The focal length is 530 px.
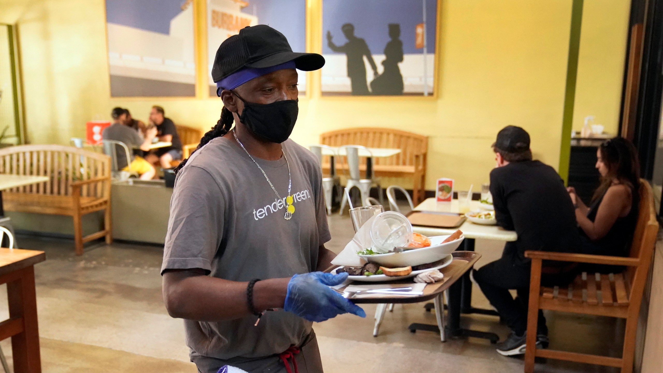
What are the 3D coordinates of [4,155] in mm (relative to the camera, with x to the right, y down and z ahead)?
(-3500, -334, 5625)

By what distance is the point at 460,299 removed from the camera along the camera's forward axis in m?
3.23

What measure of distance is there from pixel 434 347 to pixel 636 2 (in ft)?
16.7

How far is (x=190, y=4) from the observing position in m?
8.56

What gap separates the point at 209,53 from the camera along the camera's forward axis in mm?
8617

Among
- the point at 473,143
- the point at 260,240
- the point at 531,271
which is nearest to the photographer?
the point at 260,240

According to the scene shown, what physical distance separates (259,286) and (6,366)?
2.35 meters

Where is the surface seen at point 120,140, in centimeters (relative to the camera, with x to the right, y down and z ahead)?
(-269, -59, 670)

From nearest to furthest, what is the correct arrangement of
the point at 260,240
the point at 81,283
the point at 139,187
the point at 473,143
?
the point at 260,240, the point at 81,283, the point at 139,187, the point at 473,143

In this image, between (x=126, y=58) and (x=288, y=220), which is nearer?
(x=288, y=220)

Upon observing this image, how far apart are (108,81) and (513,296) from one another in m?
8.03

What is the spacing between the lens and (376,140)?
25.4 ft

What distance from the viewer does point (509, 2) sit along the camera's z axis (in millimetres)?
6895

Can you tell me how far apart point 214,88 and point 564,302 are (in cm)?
712

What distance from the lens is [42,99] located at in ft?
32.2

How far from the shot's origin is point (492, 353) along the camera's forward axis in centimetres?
302

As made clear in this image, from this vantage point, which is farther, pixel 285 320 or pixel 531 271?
pixel 531 271

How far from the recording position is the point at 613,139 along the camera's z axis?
309 cm

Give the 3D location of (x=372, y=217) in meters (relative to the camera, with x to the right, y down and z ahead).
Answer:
(0.10, 0.08, 1.33)

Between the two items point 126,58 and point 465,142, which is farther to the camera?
point 126,58

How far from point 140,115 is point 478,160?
5.75 m

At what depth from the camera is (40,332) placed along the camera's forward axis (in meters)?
3.28

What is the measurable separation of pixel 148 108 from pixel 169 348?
6.81 metres
